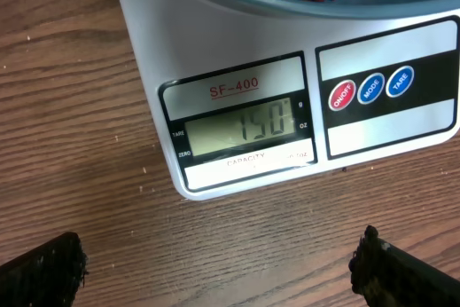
Prompt: how long is the display at pixel (243, 126)
A: 0.05 meters B: 0.07 meters
Response: A

Prompt: Would the display at pixel (243, 126) go between two walls 0.034 meters apart?
A: Yes B: No
Response: A

